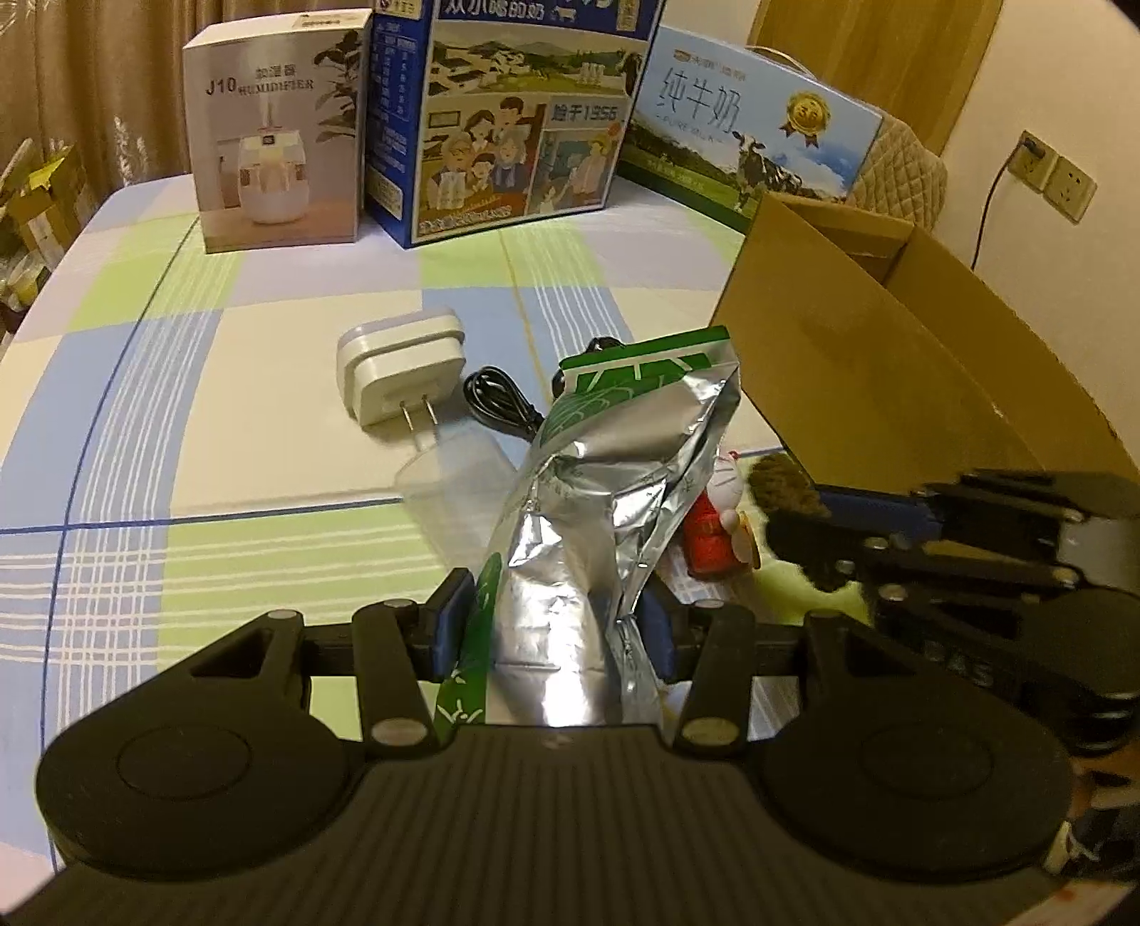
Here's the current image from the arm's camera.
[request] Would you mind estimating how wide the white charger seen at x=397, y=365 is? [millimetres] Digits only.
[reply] 62
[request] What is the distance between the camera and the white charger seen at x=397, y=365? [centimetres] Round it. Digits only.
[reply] 24
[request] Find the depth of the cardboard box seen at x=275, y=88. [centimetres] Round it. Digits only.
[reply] 26
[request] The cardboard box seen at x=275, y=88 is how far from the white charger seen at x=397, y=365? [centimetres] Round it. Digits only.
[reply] 24
